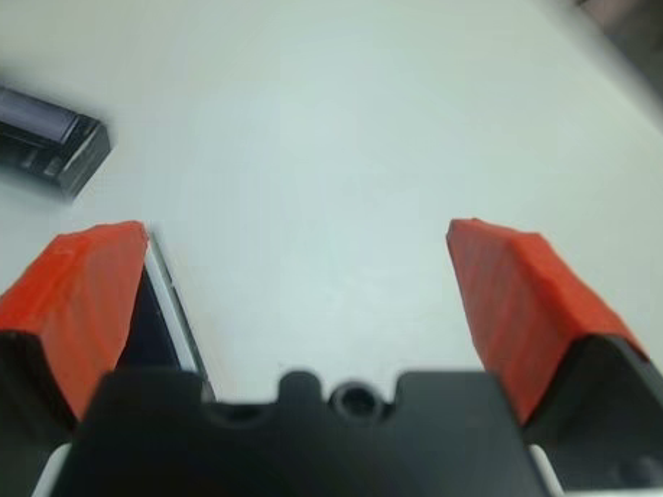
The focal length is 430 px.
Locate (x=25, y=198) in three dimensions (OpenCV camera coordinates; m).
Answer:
(-0.181, -0.030, 0.242)

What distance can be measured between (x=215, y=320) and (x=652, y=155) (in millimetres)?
455

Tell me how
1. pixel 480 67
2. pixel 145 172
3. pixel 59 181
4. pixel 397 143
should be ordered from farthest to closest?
pixel 480 67 → pixel 397 143 → pixel 145 172 → pixel 59 181

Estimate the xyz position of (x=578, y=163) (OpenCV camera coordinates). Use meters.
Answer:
(0.221, -0.075, 0.412)

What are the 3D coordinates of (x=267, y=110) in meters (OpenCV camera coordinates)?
(-0.050, -0.107, 0.336)

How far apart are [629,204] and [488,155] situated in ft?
0.44

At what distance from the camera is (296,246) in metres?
0.28

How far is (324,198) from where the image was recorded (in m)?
0.31

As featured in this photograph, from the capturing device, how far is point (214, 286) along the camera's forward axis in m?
0.25

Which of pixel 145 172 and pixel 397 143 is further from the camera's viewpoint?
pixel 397 143

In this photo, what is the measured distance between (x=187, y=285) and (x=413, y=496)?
21.8 centimetres

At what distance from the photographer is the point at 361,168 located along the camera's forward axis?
1.090 ft

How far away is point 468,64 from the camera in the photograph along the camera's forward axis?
0.45 meters

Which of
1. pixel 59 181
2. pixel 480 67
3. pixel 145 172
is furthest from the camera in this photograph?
pixel 480 67

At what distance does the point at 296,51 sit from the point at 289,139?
106mm

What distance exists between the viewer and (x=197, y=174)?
286 millimetres

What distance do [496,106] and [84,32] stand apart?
0.36m

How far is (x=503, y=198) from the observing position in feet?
1.18

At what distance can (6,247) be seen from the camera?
0.736 ft

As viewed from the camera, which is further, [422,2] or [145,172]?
[422,2]

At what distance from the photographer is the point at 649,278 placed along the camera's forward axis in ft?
1.18

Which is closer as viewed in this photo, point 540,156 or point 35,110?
point 35,110

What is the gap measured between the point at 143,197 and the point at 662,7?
9.880ft
